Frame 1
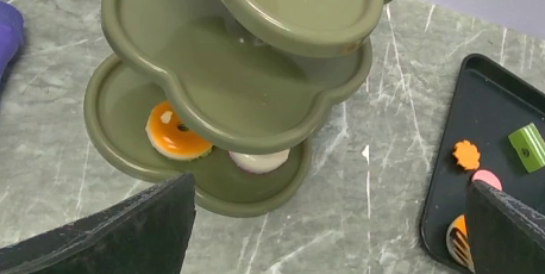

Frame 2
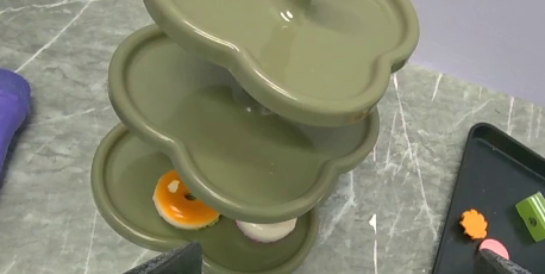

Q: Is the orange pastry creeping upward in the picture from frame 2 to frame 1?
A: yes
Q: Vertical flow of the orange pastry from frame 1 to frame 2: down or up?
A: down
